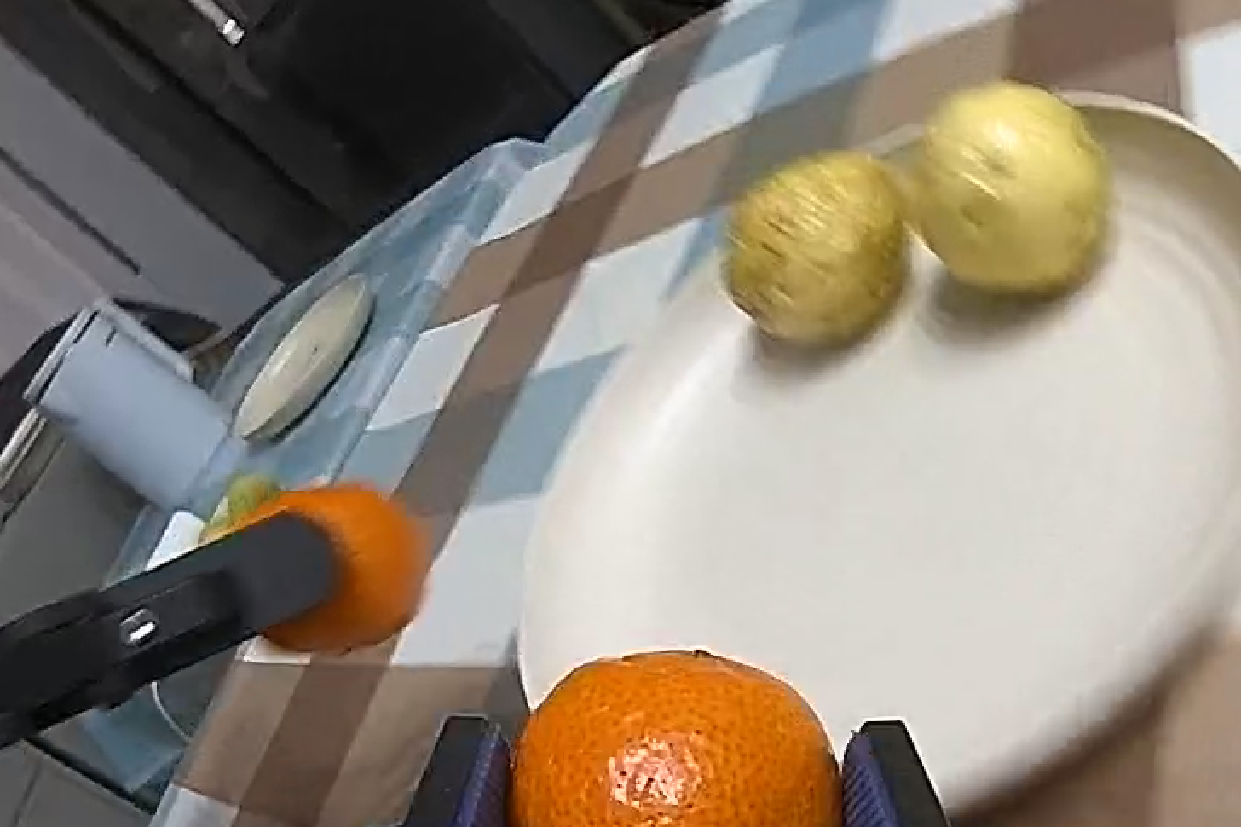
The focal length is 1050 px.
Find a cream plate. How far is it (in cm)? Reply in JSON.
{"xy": [969, 522], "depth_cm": 21.6}
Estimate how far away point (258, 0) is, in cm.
204.0
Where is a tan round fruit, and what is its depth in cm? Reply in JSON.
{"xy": [817, 237], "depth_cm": 25.2}
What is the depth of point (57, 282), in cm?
311.6
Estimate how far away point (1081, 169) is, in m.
0.207
